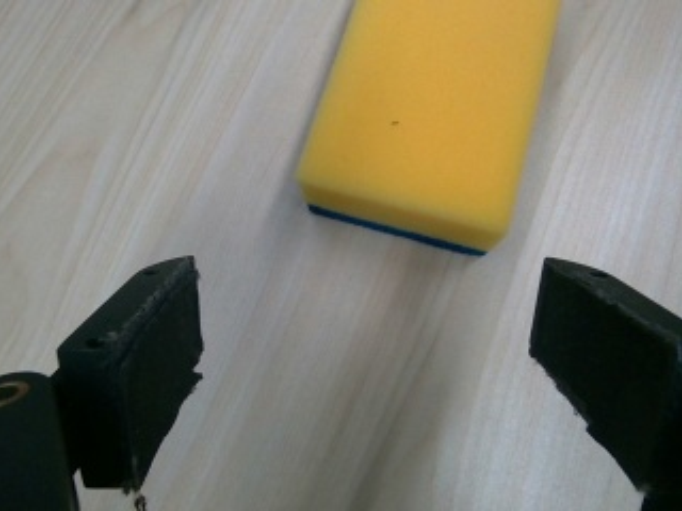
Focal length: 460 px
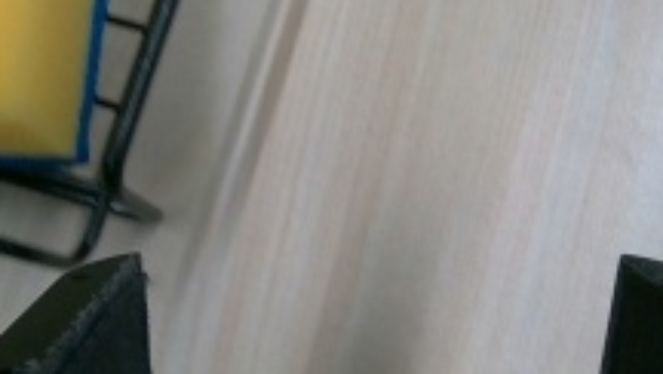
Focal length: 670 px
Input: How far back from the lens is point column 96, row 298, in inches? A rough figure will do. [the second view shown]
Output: 3
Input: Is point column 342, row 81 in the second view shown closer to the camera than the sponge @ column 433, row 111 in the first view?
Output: no
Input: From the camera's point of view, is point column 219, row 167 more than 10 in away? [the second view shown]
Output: no
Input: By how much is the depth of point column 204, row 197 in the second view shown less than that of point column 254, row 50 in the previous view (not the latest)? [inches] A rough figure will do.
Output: 1
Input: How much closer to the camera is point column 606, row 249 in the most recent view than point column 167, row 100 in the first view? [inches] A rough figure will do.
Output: 1
